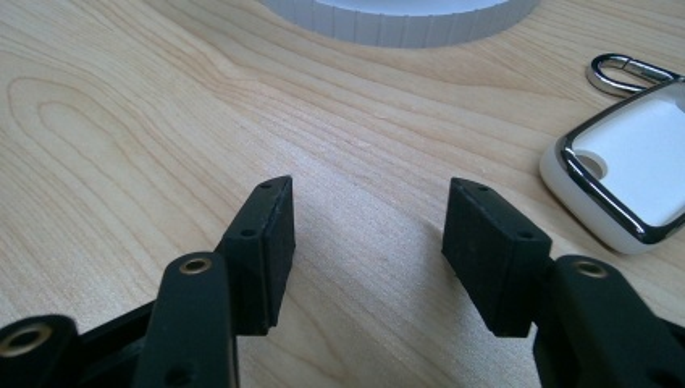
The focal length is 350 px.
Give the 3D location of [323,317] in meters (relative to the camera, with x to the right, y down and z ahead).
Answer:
(-0.005, 0.035, 0.098)

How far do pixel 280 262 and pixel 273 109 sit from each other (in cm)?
7.6

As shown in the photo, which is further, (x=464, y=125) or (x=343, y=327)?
(x=464, y=125)

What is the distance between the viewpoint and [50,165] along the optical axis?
0.403ft

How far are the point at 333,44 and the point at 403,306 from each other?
11.4 cm

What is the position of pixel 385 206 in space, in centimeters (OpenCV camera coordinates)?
(1.4, 0.4, 11.6)

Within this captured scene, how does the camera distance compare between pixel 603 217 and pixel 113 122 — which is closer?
pixel 603 217

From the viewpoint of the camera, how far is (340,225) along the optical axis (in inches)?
4.42

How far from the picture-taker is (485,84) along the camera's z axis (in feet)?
0.471

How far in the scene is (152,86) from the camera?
0.466 ft

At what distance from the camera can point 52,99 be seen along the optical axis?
0.454 feet

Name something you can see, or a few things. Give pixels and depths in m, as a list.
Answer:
- white key fob [626, 173]: 0.109 m

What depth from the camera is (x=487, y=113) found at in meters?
0.136

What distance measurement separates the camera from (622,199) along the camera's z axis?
0.104m

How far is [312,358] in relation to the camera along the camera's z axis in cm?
9.3

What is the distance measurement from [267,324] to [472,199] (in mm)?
54
